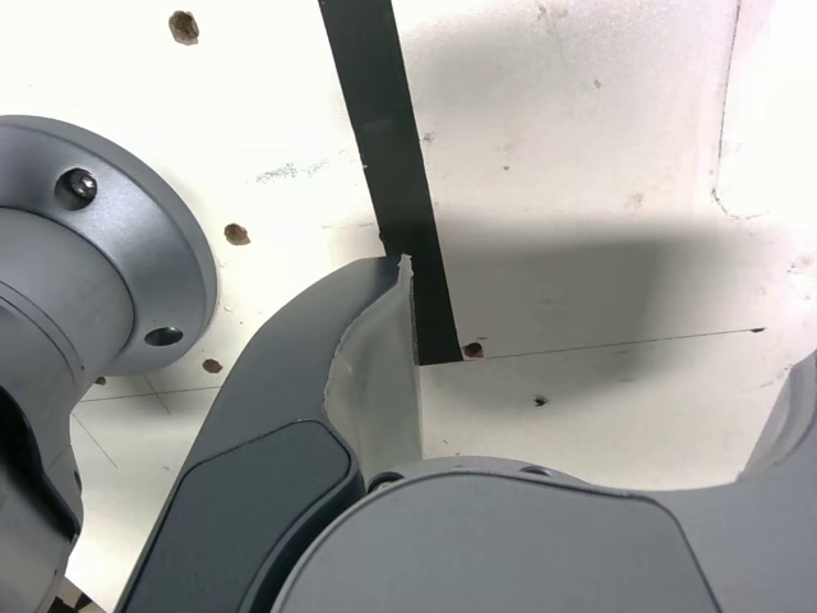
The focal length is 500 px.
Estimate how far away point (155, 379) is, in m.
0.23
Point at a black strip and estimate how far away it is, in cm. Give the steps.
Position in the image: (389, 166)
Edges: (368, 185), (424, 171)
Apparent span = √((424 - 368)² + (185 - 171)²) = 58 px
Physical span ≈ 1.9 cm
Distance from the camera = focal length · physical span / apparent span = 500 · 1.9 / 58 = 16.4 cm
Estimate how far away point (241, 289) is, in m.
0.20
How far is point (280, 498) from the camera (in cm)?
6.7
